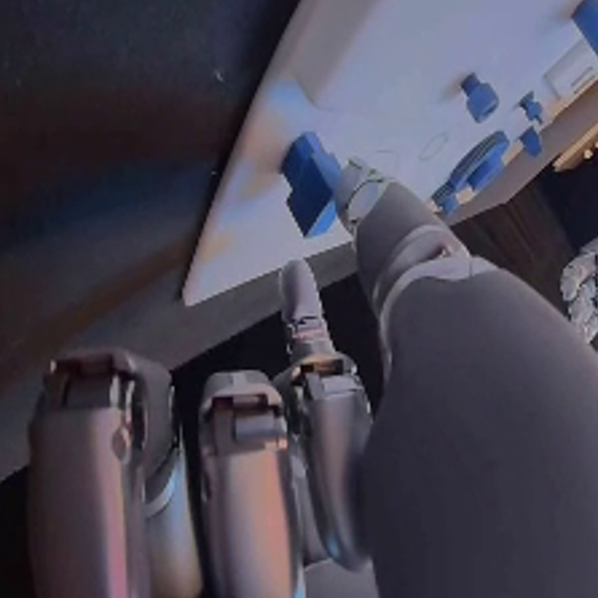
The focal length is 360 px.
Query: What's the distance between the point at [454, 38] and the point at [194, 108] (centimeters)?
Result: 8.2
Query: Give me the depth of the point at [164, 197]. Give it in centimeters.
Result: 12.0
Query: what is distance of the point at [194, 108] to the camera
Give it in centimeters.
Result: 9.8
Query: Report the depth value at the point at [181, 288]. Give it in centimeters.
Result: 17.7
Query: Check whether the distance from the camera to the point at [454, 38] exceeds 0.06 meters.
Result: yes
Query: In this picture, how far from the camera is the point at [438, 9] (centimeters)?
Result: 8.4
